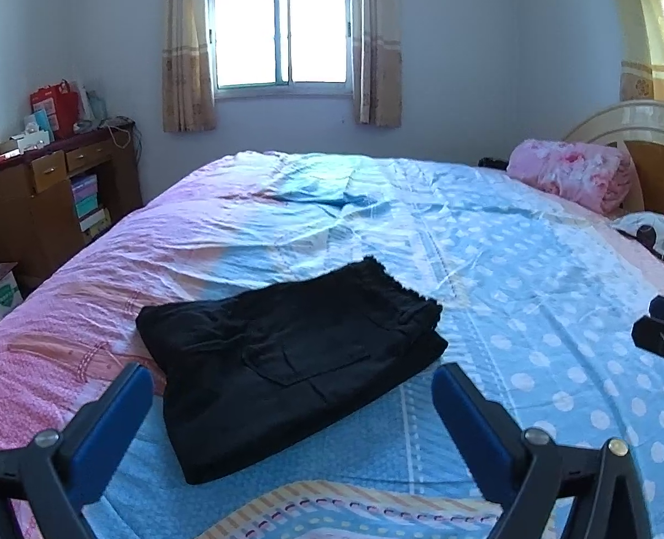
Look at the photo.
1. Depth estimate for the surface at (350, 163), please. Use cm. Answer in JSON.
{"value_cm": 128.9}
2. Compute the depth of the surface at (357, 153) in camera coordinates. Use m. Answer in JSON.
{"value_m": 2.247}
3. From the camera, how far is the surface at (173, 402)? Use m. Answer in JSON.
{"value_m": 0.255}
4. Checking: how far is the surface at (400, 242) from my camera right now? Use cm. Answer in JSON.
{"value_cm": 64.5}
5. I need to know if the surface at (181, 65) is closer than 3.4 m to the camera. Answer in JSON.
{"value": true}
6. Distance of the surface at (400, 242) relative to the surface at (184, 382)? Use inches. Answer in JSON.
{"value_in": 19.0}
